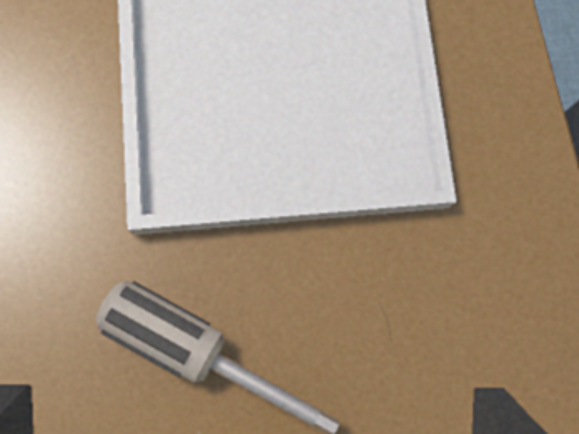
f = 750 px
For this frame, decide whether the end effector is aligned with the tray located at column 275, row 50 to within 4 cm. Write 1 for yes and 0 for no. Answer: 0
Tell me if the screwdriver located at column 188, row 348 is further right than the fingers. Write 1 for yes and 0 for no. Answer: 0
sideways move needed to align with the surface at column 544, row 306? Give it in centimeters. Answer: 12.9 right
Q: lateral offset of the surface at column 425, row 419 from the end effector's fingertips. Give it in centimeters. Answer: 6.7 right
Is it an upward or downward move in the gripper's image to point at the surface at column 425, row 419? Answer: down
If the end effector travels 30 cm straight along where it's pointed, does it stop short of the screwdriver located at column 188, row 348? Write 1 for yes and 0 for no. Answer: 0
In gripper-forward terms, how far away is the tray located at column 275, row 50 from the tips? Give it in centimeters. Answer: 24.0
